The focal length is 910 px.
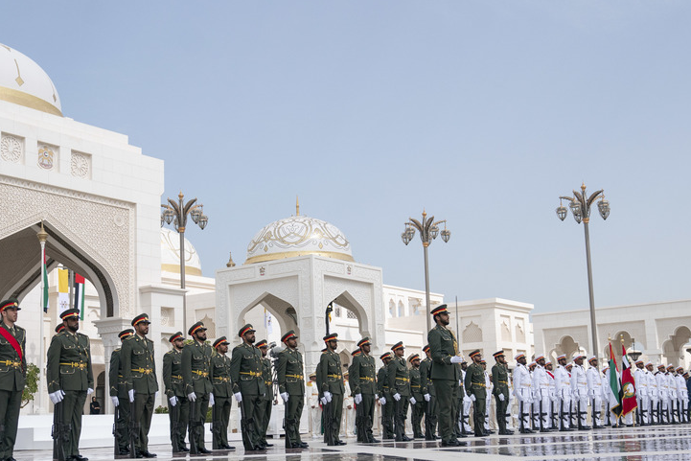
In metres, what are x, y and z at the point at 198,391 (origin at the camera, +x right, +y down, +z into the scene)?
(-1.78, 1.95, 10.88)

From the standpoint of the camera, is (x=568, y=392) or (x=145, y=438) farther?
(x=568, y=392)

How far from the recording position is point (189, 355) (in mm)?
10900

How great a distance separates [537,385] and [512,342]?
2927 cm

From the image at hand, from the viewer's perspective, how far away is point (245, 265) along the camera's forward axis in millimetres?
27270

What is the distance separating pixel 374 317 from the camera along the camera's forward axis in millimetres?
26935

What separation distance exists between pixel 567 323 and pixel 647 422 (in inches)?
874

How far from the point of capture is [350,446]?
38.0 feet

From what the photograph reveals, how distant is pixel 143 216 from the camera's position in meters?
23.0

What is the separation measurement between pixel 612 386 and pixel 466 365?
575 centimetres

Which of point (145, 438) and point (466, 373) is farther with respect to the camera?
point (466, 373)

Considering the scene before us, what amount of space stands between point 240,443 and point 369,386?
3554 millimetres

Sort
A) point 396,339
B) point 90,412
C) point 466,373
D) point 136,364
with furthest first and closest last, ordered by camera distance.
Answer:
1. point 396,339
2. point 90,412
3. point 466,373
4. point 136,364

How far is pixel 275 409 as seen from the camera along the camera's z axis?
65.3ft

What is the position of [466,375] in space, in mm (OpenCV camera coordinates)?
(1815, 2180, 13658)

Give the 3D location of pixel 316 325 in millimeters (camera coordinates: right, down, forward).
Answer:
(-795, 2620, 24910)

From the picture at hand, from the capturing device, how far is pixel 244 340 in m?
11.3

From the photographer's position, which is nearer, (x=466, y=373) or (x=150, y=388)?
(x=150, y=388)

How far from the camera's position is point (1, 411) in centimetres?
919

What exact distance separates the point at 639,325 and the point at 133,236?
85.7ft

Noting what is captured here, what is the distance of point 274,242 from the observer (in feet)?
93.8

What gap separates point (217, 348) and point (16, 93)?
12.3 metres

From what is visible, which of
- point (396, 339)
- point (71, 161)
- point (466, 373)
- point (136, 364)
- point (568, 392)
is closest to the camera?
point (136, 364)
